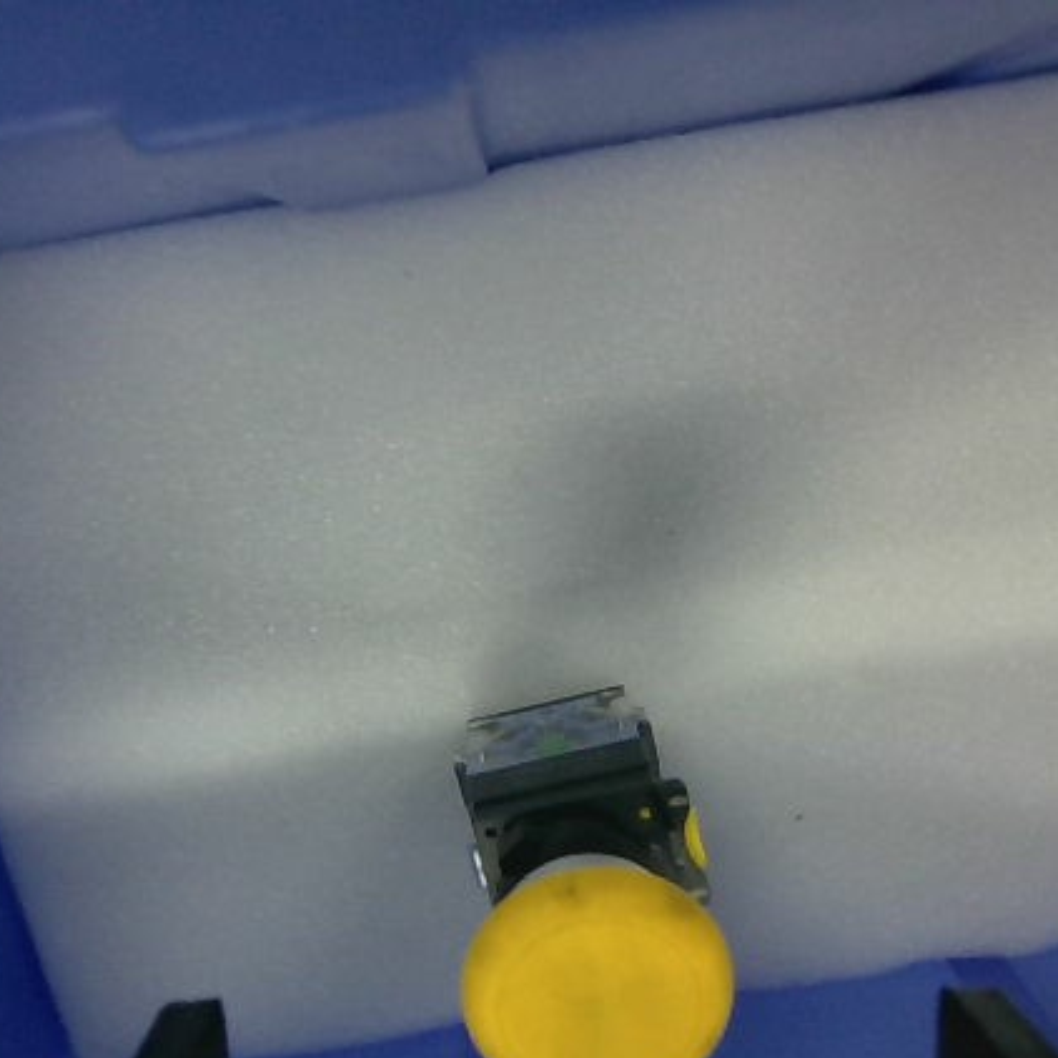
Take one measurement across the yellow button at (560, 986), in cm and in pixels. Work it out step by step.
Actual span ≈ 4.2 cm
Edges: (462, 986), (733, 986)
Span in pixels = 733 - 462 = 271 px
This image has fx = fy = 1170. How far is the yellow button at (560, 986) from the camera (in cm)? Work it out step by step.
Distance = focal length × actual span / span in pixels = 1170 × 4.2 / 271 = 18.1 cm
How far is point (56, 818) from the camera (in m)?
0.259
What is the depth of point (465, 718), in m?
0.250
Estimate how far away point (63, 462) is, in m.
0.237
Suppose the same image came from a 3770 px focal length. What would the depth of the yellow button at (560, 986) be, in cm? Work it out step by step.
Distance = focal length × actual span / span in pixels = 3770 × 4.2 / 271 = 58.4 cm
